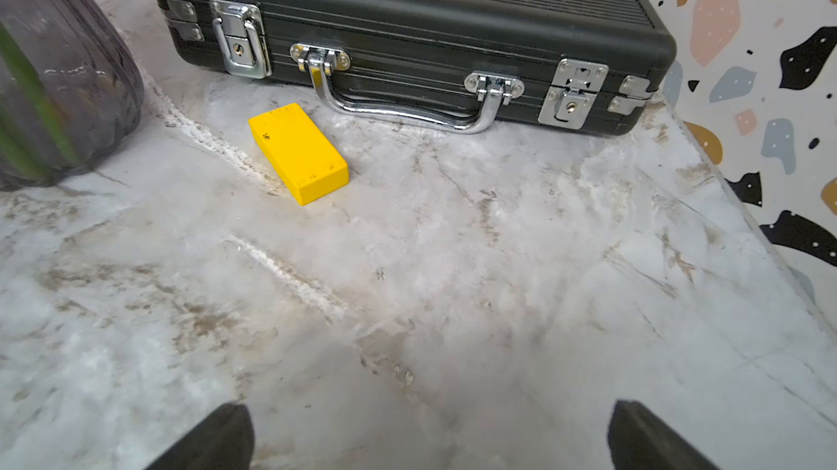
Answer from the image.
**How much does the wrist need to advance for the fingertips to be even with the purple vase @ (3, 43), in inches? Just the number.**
3.6

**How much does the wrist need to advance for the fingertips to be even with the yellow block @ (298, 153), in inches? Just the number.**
5.1

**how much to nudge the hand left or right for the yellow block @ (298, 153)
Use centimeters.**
7.3 left

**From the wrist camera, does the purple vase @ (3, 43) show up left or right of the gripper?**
left

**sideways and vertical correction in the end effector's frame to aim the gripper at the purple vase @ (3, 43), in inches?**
6.5 left, then 2.9 up

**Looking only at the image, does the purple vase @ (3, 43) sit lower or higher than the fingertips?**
higher

